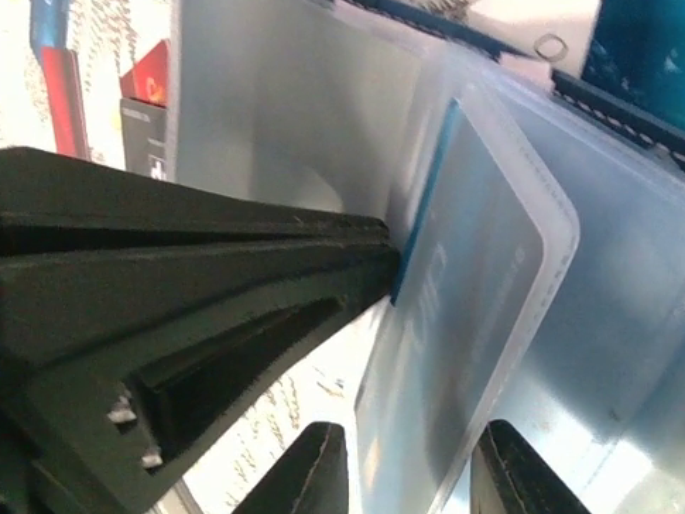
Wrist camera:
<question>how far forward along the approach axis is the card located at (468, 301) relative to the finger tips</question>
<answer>8 millimeters</answer>
